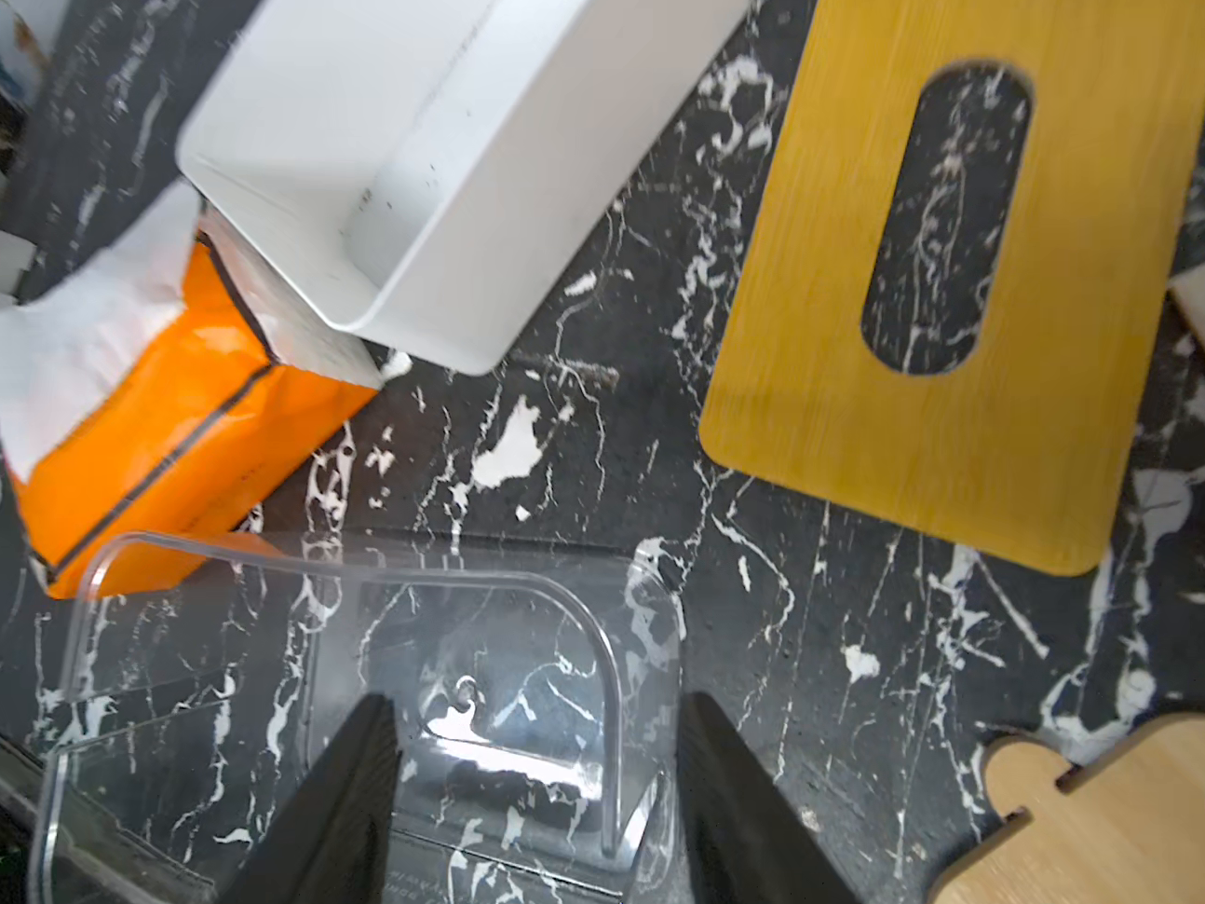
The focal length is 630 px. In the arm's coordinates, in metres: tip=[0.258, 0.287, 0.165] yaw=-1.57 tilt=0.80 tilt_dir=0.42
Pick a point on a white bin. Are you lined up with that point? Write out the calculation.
White bin: pixel (504, 3)
Where the gripper would land, going straight down: (698, 615)
Gap right in the picture ≈ -0.085 m
Gap up in the picture ≈ 0.277 m
Picture right, in the arm's axes = (cos(yaw), sin(yaw)) = (cos(-1.57), sin(-1.57)) = (0.001, -1.000)
Picture up, in the arm's axes = (-sin(yaw), cos(yaw)) = (1.000, 0.001)
Move = gap right · picture right + gap up · picture up = -0.085 · (0.001, -1.000) + 0.277 · (1.000, 0.001) = (0.277, 0.085) m
New position = tip + move = (0.258, 0.287) + (0.277, 0.085) = (0.535, 0.372) m
Length of the move = √(0.277² + 0.085²) = 0.290 m
Lined up (within 0.02 m)? 0.290 ≥ 0.02, so no
